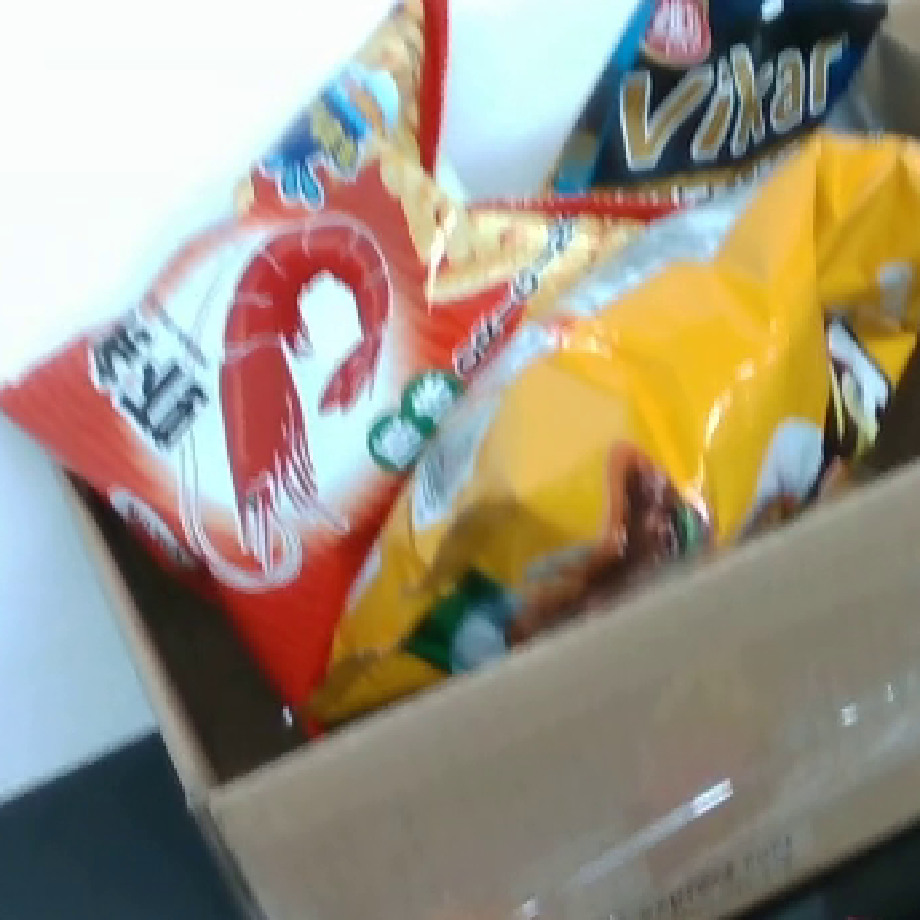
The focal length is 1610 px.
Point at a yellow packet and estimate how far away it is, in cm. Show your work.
Location: (680, 402)
Opposite edges: (567, 292), (737, 539)
Span in the image = sqrt((737 - 567)**2 + (539 - 292)**2) = 300 px
Actual span ~ 8.0 cm
Depth = focal length * actual span / span in the image = 1610 * 8.0 / 300 = 42.9 cm
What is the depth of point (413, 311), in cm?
46.6
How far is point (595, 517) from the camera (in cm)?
39.8
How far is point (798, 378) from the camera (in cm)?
43.8
